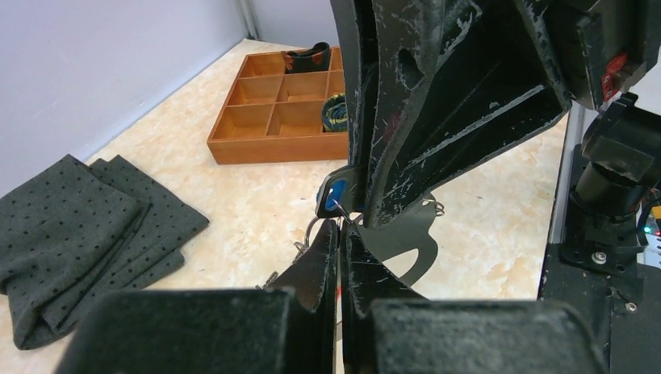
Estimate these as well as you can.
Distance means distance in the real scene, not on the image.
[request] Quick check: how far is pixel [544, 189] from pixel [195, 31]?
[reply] 73.6 cm
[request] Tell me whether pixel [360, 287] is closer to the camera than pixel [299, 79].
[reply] yes
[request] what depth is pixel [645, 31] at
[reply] 7.7 cm
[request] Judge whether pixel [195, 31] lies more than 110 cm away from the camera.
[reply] no
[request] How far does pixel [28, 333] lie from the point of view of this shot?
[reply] 38.0 cm
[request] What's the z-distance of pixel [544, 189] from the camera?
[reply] 44.4 cm
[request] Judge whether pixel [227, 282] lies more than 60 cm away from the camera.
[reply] no
